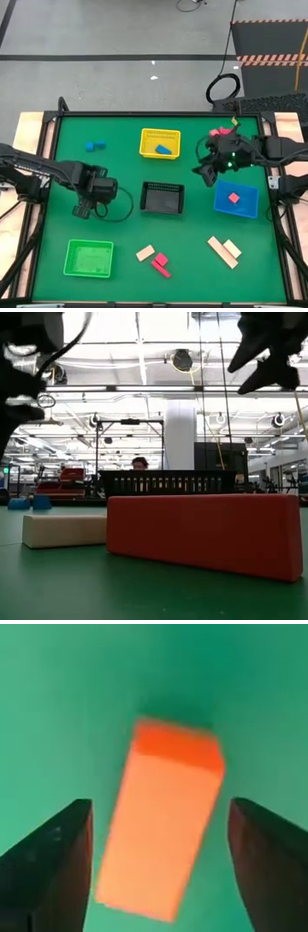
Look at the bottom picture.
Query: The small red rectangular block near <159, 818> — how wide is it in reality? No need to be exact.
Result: Around 3 cm across.
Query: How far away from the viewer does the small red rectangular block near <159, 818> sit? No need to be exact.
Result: Estimated at 13 cm.
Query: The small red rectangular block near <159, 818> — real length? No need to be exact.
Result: That's around 7 cm.
